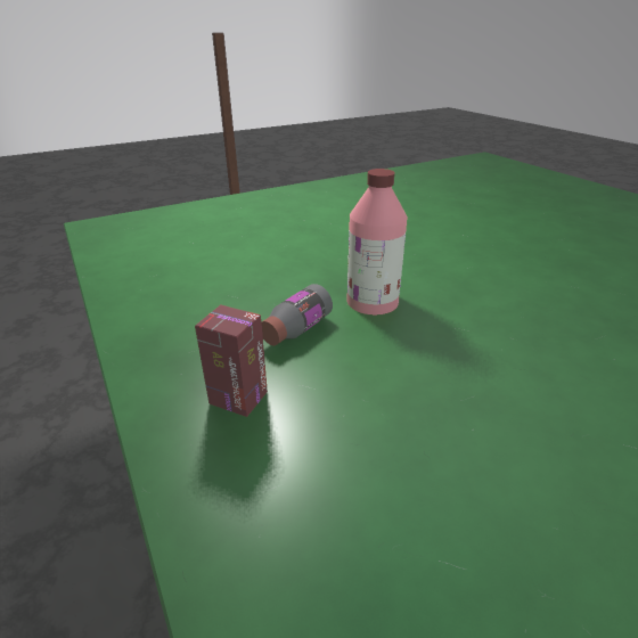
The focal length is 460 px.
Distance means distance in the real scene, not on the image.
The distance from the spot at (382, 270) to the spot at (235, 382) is 9.0 in.
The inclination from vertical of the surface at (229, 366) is 0°.
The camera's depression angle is 33°.
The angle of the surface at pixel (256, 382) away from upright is 0°.
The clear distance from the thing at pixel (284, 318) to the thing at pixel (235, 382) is 2.3 in.
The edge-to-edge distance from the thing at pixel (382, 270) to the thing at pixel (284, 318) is 1.5 in.
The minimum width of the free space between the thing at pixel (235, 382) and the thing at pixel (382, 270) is 7.1 in.
